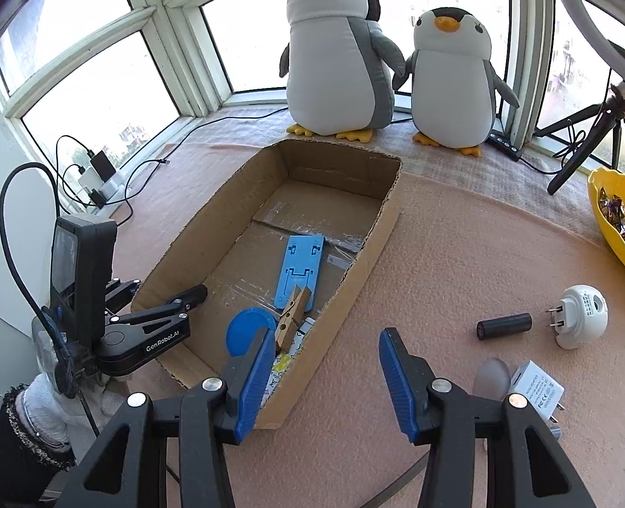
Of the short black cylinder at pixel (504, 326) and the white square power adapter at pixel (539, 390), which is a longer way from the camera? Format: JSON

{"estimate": "short black cylinder"}

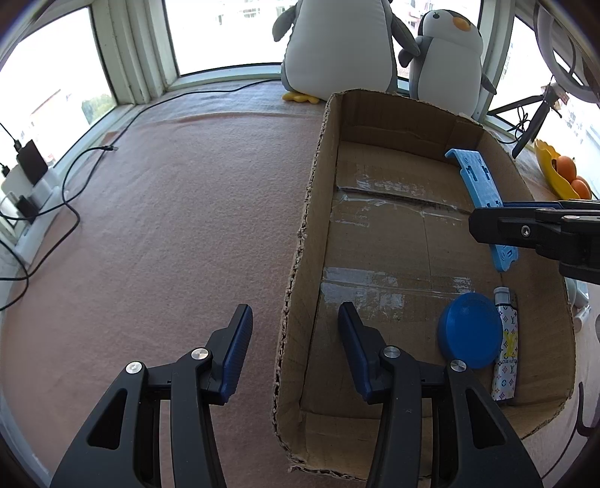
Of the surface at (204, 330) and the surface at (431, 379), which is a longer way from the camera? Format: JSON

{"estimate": "surface at (204, 330)"}

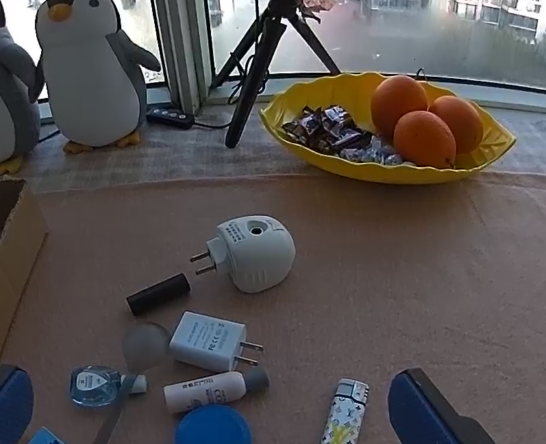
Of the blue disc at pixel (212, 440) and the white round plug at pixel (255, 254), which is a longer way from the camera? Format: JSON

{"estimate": "white round plug"}

